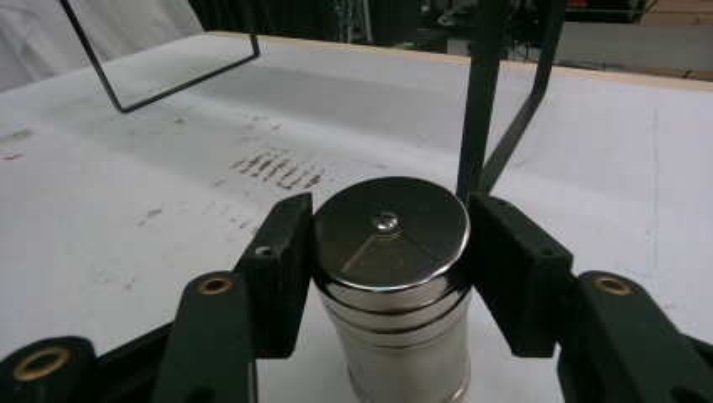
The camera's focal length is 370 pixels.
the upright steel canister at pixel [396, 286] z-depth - 3 inches
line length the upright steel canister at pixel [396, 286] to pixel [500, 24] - 5 inches
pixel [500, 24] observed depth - 6 inches
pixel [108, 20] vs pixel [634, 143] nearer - pixel [634, 143]
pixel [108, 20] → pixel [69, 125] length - 62 inches
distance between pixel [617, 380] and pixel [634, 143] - 11 inches
